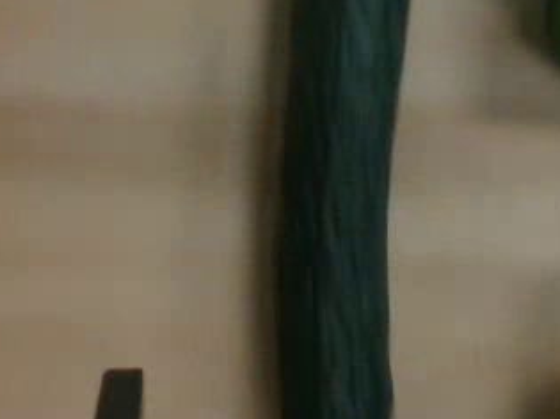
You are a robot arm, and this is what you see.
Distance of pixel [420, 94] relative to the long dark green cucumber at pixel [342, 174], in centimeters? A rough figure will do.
Roughly 6 centimeters in a straight line.
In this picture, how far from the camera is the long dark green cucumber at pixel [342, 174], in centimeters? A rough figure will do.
The long dark green cucumber at pixel [342, 174] sits about 33 centimeters away.
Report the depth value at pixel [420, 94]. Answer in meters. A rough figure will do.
Somewhere near 0.37 meters.
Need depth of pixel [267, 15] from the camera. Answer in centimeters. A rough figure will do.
38 centimeters or so.
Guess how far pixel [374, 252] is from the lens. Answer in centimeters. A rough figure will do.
34 centimeters from the camera.
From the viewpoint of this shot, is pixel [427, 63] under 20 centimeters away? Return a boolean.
False
